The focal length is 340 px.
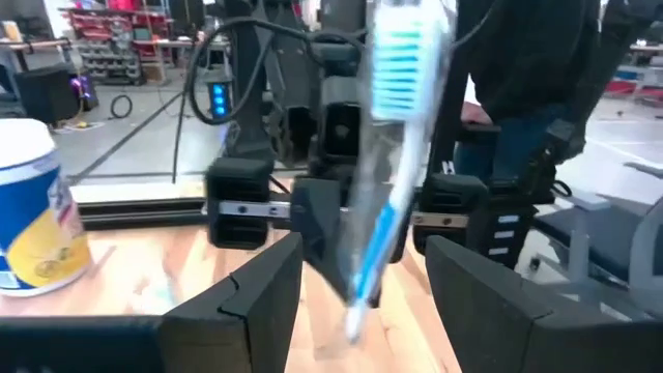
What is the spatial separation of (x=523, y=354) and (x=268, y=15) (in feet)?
1.254

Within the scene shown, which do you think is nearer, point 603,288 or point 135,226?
point 135,226

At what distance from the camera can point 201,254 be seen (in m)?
0.572

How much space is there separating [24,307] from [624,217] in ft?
6.101

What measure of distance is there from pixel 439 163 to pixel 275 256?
626 mm

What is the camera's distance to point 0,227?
407 mm

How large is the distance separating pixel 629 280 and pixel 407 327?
4.117ft

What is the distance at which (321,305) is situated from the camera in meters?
0.473

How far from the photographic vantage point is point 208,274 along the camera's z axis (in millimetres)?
528

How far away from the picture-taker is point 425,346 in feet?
1.366

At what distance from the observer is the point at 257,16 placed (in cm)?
36.5

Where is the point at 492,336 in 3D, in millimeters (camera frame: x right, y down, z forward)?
(33, 31, 70)

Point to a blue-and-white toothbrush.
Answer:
[409, 155]

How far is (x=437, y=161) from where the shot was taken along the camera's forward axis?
665mm

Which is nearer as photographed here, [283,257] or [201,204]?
[283,257]

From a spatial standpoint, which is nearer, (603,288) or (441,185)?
(441,185)

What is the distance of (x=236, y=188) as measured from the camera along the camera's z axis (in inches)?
8.31

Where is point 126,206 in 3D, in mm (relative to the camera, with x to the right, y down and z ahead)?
(-412, 33, 660)
